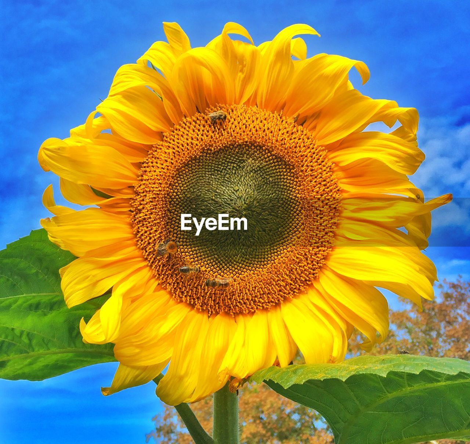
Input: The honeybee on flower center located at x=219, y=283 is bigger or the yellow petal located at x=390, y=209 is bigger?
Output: The yellow petal
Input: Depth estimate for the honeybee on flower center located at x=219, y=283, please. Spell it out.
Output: Forty-eight centimetres
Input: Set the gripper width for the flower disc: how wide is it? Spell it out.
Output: Twelve centimetres
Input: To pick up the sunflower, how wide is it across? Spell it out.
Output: Twenty-one centimetres
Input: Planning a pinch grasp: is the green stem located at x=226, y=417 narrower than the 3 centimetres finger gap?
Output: Yep
